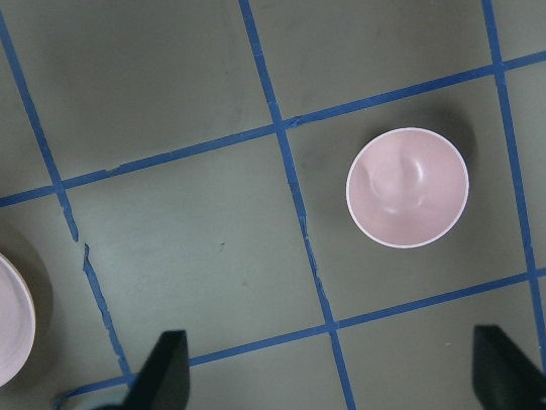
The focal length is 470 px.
(1) Would a 21in advance of the TCP along its approach vector fall short of the bowl near column 408, row 184? Write 1 for yes and 0 for no.
Solution: 0
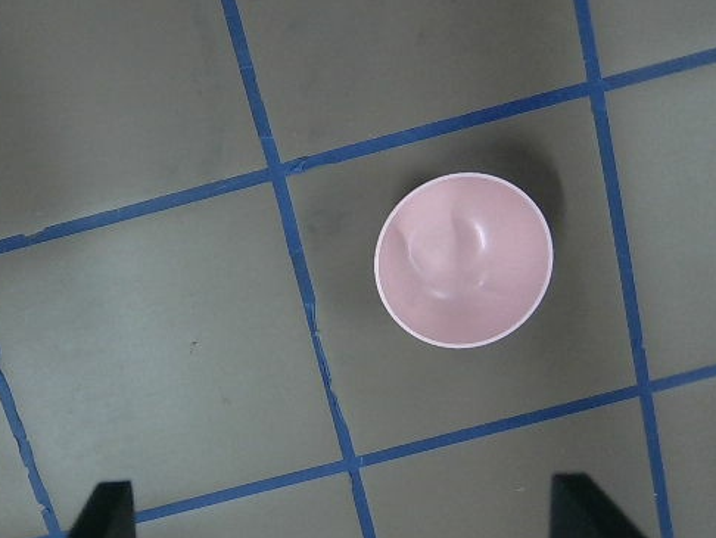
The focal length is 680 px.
(2) Would a 7.1in advance of the TCP along its approach vector fall short of the bowl near column 463, row 266? Write 1 for yes and 0 for no.
Solution: 1
